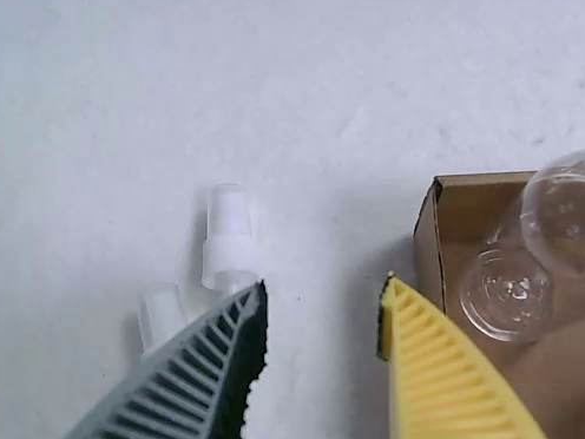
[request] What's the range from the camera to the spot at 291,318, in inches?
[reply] Close to 8.6 in.
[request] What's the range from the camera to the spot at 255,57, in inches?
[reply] Close to 10.4 in.
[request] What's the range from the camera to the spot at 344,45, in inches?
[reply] Close to 10.4 in.
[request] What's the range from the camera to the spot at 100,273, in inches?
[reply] Close to 8.9 in.
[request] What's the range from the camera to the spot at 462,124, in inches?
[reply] Close to 9.7 in.
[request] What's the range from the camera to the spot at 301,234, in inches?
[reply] Close to 9.1 in.
